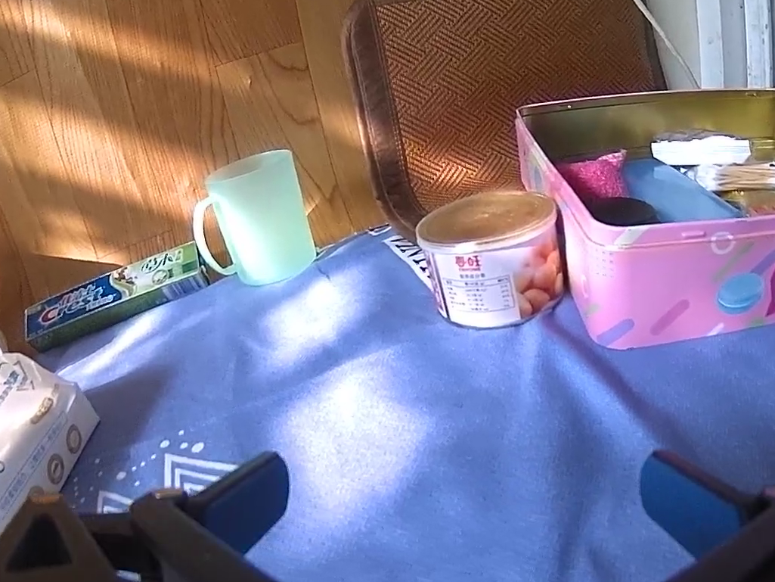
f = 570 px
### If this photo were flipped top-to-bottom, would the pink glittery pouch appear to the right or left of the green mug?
right

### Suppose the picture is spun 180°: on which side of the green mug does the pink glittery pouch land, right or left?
left

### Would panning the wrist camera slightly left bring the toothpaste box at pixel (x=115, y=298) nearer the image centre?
yes

